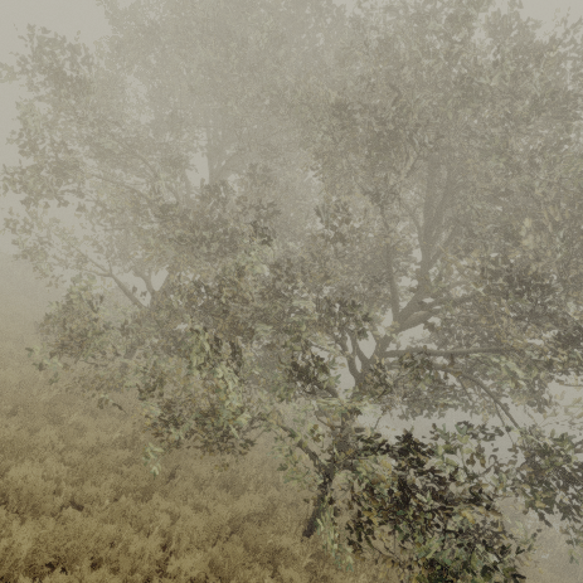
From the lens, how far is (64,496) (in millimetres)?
7078

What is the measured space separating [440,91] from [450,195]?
2526 millimetres

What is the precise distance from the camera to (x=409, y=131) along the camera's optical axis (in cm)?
732

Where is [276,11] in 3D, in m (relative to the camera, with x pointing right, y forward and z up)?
(-0.44, 11.05, 7.85)

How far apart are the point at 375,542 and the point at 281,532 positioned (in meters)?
3.14

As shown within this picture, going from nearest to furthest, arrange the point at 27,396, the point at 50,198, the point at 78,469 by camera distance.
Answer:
the point at 78,469 → the point at 27,396 → the point at 50,198

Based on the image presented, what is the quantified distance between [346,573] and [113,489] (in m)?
4.77

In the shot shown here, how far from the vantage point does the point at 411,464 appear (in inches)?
229

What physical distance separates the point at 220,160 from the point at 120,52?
173 inches

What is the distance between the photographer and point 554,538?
63.1 feet

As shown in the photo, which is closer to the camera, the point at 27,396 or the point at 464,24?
the point at 464,24

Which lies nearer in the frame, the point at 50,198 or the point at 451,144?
the point at 451,144

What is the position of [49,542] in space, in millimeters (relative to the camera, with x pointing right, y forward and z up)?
(-3302, 5424, -3402)

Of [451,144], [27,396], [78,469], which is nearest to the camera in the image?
[78,469]

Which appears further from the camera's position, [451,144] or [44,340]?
[44,340]

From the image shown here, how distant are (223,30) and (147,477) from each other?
39.0 ft

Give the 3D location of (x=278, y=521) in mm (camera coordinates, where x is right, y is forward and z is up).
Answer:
(-292, 8717, -4879)

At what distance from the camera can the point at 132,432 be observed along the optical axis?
957 cm

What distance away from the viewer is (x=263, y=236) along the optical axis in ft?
23.3

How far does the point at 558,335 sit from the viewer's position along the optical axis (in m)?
6.90
